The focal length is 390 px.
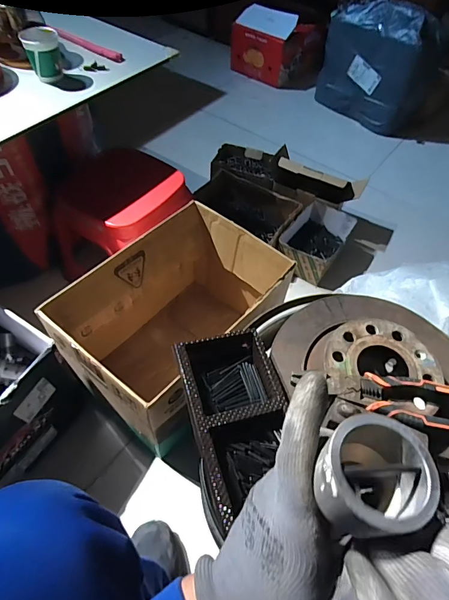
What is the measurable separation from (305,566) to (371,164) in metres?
1.63

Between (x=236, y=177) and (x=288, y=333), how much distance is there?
2.159 ft

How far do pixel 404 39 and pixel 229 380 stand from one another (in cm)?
128.0

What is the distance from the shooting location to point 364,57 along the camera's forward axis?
1.31m

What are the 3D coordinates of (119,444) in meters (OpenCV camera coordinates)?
(-0.212, 0.292, 0.786)

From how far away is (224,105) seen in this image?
4.803 feet

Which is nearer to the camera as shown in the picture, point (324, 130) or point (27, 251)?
point (27, 251)

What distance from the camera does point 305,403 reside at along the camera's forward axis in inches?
7.89

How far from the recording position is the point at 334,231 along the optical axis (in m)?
1.12

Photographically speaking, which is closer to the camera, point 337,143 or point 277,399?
point 277,399

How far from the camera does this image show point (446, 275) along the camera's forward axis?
0.81 m

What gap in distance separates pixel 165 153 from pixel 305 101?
61.4 cm

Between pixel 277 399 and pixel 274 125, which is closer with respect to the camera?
pixel 277 399

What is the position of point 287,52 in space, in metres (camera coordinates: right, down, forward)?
(0.239, -0.943, 1.482)

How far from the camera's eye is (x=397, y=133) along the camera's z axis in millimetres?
1420

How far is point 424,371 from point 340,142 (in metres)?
1.31

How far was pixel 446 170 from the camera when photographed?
1.38 metres

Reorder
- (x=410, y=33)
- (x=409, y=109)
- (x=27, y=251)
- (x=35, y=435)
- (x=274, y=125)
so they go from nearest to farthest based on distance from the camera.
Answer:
1. (x=35, y=435)
2. (x=27, y=251)
3. (x=410, y=33)
4. (x=409, y=109)
5. (x=274, y=125)

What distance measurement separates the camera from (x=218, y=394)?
19.29 inches

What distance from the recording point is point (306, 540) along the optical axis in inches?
7.47

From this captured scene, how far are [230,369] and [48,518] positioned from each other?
27.5 cm

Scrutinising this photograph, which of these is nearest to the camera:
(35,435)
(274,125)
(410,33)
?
(35,435)

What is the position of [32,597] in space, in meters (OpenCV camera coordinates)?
(-0.129, 0.199, 0.260)
